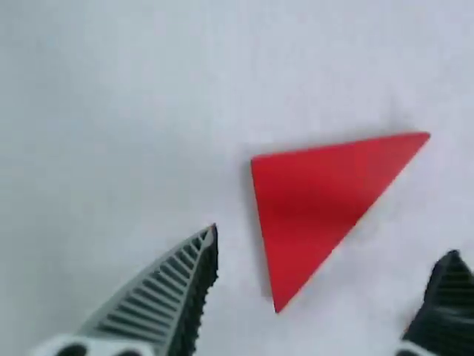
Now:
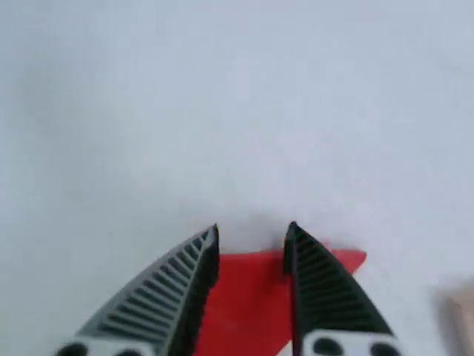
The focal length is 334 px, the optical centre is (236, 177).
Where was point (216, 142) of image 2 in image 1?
out of view
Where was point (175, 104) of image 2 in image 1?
out of view
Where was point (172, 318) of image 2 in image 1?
on the gripper
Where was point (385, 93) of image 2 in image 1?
out of view
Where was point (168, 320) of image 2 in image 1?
on the gripper
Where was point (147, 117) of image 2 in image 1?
out of view
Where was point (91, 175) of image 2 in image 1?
out of view
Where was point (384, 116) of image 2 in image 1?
out of view
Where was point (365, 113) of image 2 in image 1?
out of view
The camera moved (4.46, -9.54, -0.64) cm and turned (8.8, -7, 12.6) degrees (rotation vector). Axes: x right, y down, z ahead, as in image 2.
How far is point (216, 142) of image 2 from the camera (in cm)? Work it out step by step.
Same point in image 1: out of view, so can't triangulate
Depth ≈ 15.0 cm
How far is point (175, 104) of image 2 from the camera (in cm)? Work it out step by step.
Same point in image 1: out of view, so can't triangulate
Depth ≈ 15.0 cm
